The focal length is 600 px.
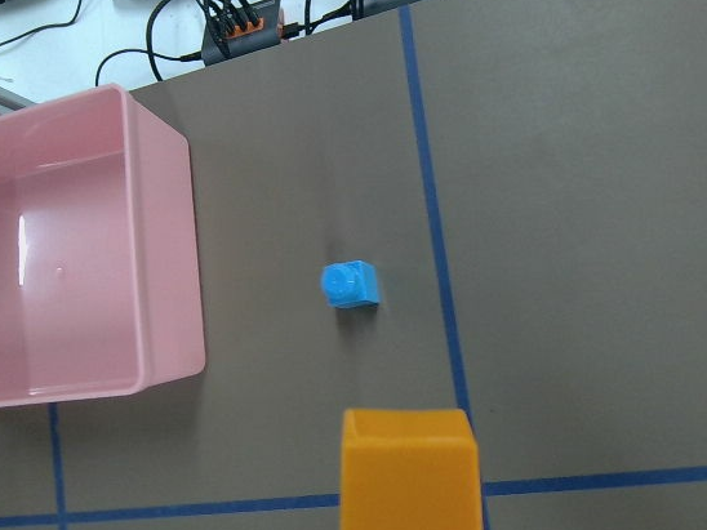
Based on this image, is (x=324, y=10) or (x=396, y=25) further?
(x=324, y=10)

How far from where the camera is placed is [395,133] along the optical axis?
0.503m

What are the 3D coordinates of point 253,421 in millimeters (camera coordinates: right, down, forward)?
(-86, 134, 512)

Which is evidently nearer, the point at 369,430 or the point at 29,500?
the point at 369,430

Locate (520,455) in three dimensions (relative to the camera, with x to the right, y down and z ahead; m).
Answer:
(0.124, 0.142, 0.443)

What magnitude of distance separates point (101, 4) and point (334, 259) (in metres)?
0.513

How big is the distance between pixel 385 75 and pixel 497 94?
3.84 inches

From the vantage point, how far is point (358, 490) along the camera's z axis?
5.30 inches

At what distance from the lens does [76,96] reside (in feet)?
1.576

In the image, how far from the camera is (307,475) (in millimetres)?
491

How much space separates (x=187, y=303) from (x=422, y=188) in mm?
222

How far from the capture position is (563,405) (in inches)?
17.23

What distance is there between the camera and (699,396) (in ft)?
1.349

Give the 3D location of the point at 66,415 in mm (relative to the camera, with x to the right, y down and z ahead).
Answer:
(-275, 145, 572)

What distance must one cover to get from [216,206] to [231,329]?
113 mm

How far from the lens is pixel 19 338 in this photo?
0.597 meters

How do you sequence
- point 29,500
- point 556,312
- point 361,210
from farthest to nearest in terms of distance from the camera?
point 29,500 > point 361,210 > point 556,312

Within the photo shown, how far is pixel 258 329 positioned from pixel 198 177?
155 mm

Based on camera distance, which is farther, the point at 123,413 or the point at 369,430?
the point at 123,413

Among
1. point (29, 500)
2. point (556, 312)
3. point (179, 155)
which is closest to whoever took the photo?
point (556, 312)

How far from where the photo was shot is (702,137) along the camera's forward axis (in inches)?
16.92

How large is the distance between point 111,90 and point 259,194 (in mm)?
144

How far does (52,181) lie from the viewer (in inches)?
23.89
